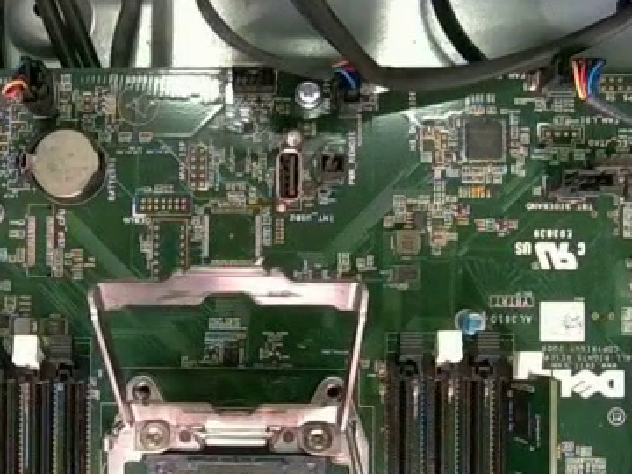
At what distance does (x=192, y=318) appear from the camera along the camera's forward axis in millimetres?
201

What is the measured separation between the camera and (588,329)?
20.9cm

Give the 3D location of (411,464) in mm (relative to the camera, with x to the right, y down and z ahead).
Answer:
(27, 65, 198)

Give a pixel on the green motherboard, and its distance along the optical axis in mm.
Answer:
(457, 227), 210 mm

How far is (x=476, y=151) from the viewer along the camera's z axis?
213mm

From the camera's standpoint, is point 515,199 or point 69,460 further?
point 515,199

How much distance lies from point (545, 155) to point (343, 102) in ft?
0.201

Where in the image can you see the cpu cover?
[229, 283]

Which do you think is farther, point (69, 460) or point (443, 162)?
point (443, 162)

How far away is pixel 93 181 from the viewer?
200 millimetres

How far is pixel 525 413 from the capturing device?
0.185m

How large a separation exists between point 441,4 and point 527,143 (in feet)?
0.162

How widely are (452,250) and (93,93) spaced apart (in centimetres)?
11.6

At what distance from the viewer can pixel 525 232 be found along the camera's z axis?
21.1cm

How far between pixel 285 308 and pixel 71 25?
113mm

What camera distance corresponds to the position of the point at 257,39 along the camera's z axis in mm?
226

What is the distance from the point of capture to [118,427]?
19.2 centimetres

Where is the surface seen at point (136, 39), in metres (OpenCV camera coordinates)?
(-0.058, -0.063, 0.226)
